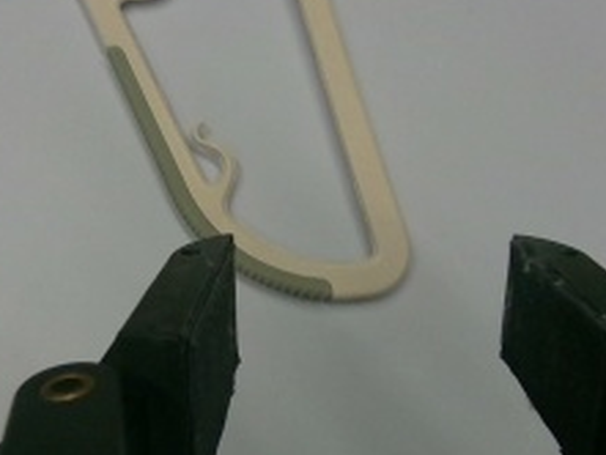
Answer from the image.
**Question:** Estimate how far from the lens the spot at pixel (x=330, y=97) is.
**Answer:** roughly 225 mm

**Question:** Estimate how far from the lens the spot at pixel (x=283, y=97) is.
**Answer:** roughly 224 mm

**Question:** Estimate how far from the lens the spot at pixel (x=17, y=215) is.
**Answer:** roughly 194 mm

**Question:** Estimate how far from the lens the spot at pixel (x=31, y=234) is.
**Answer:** roughly 192 mm

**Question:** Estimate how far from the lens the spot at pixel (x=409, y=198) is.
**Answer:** roughly 212 mm

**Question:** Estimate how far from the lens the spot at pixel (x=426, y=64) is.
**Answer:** roughly 239 mm

